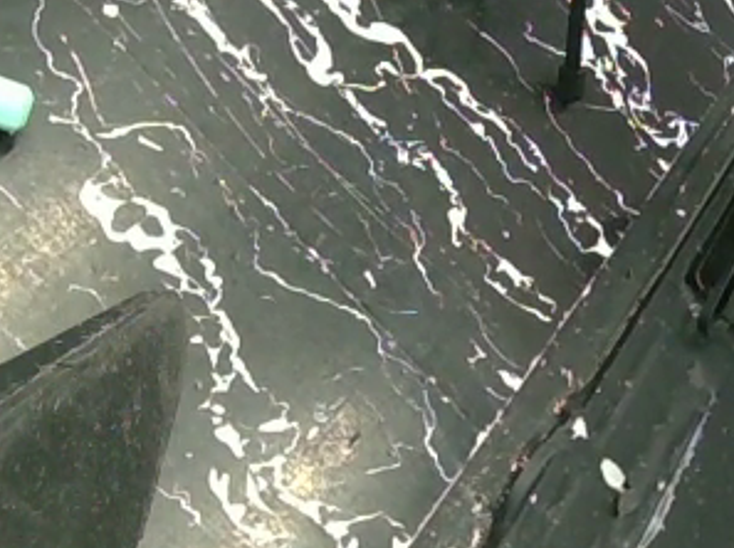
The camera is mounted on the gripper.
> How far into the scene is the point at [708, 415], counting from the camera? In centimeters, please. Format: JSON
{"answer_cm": 52.7}
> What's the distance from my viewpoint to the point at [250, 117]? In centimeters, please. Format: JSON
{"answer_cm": 45.0}
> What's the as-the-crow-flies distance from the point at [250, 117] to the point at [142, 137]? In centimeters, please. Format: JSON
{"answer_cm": 5.2}
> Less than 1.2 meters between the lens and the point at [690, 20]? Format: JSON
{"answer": true}
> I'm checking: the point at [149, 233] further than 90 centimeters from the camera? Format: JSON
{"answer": false}
